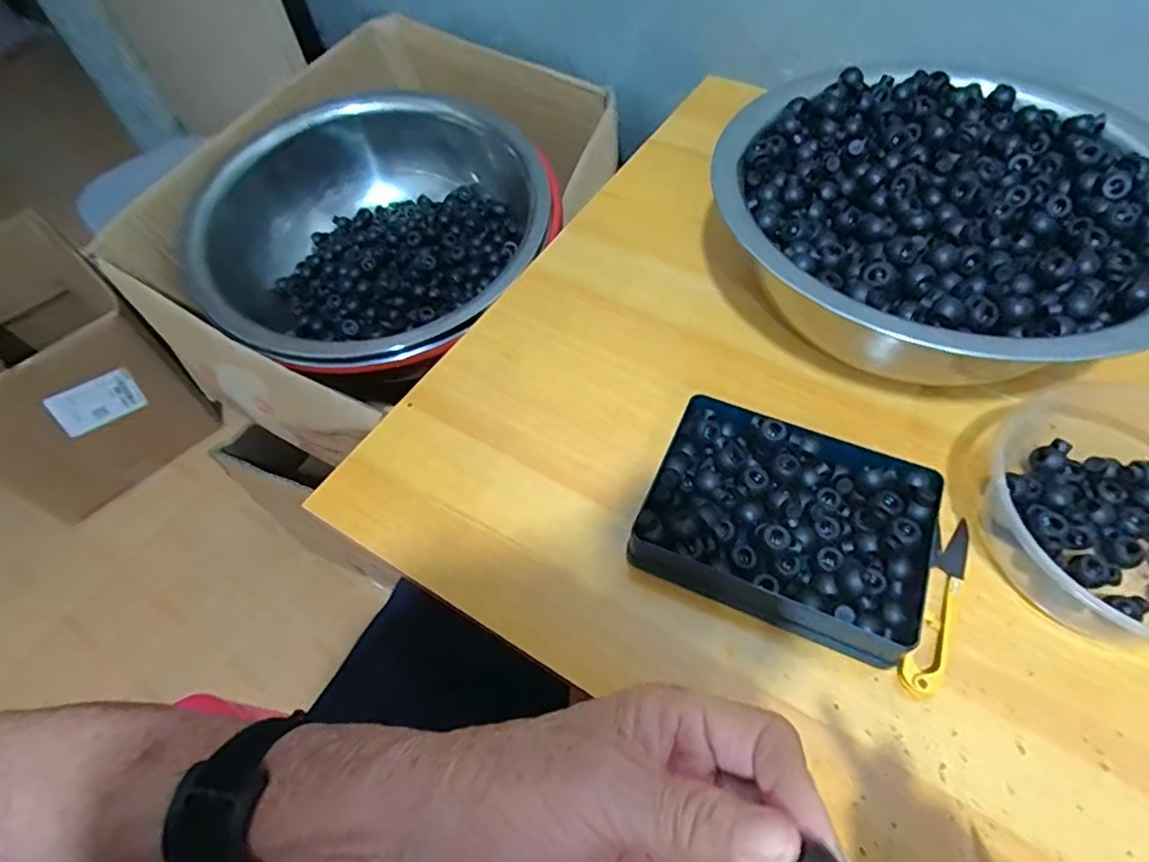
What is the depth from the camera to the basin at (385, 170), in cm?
58.7
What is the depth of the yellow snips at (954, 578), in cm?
31.8
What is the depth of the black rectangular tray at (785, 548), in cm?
33.4
